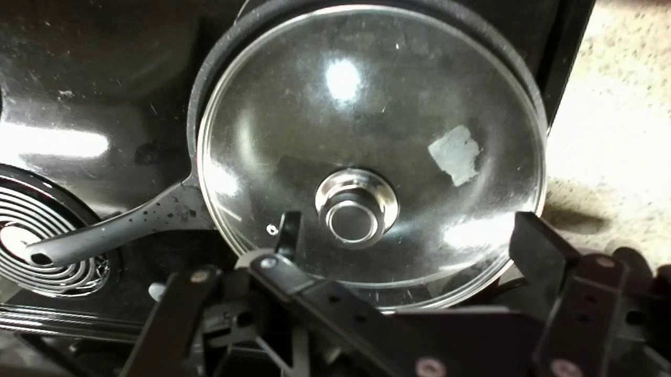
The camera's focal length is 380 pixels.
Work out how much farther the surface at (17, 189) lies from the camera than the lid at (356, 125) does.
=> 18.8 centimetres.
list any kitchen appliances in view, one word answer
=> stove
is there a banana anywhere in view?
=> no, no banana
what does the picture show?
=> A dark pan with a glass lid sits on a black coil stove next to a speckled countertop, with black gripper parts along the bottom.
